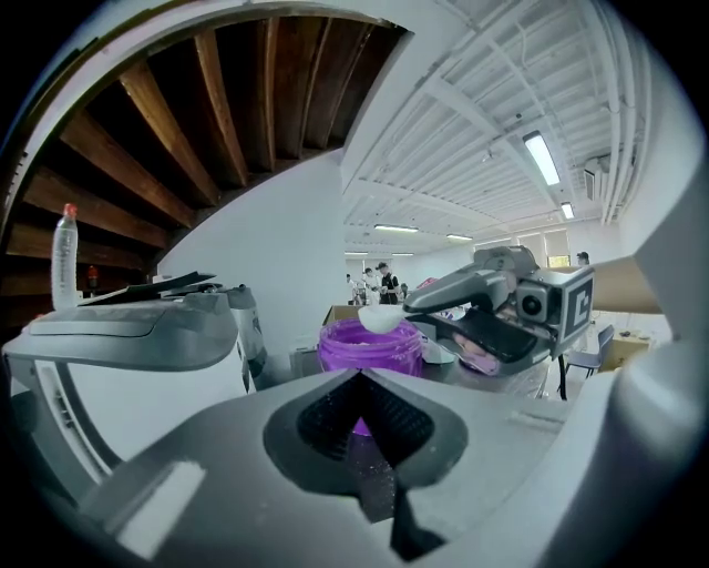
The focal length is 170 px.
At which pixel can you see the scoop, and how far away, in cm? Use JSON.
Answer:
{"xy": [381, 317], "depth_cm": 16.2}

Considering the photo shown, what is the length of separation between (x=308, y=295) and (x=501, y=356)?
4.650 feet

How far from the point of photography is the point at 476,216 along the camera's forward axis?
3.250 meters

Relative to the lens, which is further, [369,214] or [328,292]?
[369,214]

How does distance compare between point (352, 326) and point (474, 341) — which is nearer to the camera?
point (474, 341)

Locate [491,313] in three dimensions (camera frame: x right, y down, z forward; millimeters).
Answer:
(134, 28, 139)

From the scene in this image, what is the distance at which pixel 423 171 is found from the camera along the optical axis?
6.432 ft

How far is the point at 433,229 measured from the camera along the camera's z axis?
4.202m

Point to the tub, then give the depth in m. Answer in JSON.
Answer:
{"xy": [371, 346], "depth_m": 0.197}

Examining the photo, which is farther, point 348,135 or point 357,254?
point 357,254

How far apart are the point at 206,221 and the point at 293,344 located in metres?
1.189

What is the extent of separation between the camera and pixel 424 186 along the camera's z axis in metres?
2.361

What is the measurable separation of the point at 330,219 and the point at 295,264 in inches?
21.02

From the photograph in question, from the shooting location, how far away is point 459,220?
357.0 cm

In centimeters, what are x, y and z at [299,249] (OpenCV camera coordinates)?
(-48.0, -30.8, 137.2)

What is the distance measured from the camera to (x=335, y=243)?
1.516 meters

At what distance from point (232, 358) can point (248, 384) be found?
11.3 cm

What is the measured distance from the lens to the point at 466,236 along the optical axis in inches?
173.65

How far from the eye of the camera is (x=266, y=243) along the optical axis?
125.3 centimetres
